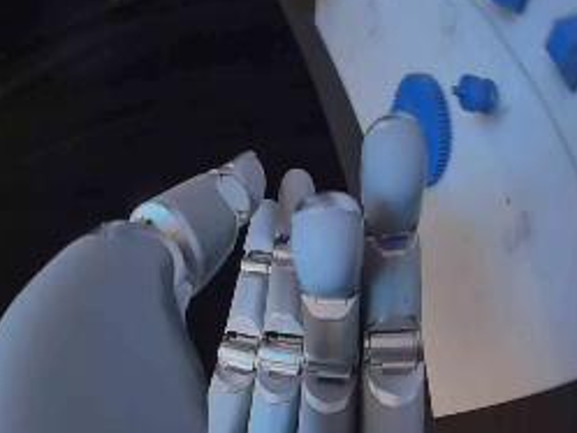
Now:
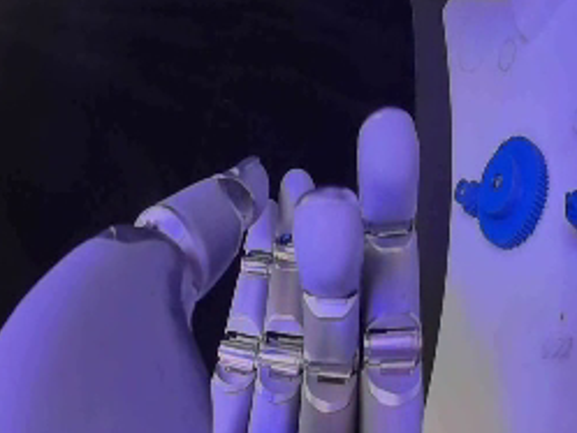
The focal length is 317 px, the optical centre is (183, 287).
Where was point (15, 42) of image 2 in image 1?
out of view
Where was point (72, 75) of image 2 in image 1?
[29, 239]
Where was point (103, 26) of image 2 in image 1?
[45, 184]
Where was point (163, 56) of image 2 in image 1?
[104, 189]
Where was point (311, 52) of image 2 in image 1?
[232, 121]
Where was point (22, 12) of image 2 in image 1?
out of view
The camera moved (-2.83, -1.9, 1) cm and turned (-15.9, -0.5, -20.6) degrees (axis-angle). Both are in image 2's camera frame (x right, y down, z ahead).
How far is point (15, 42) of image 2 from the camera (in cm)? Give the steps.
Match in image 1: out of view, so can't triangulate
Depth by eye ≈ 77.8 cm
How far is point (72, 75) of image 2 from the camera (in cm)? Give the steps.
Match in image 1: (29, 239)
Lens distortion: too large to triangulate
Depth by eye ≈ 73.5 cm
